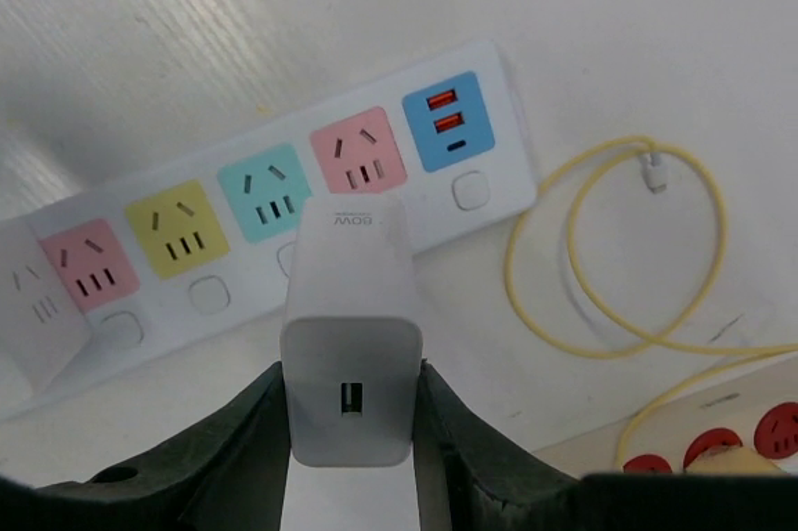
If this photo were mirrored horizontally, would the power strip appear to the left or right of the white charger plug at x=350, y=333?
right

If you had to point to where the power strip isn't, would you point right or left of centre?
right

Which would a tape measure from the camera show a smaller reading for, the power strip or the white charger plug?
the white charger plug

